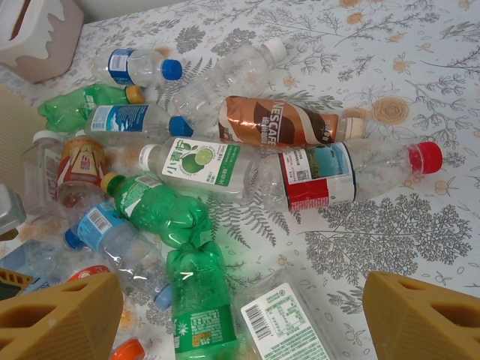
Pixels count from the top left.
**If the crushed green bottle at pixel (160, 211) were shoved to the right across the picture, would it head toward the edge or the middle?**
the middle

**Should a planner that only sees the left half of the picture be able to grasp the crushed green bottle at pixel (160, 211)?**
yes

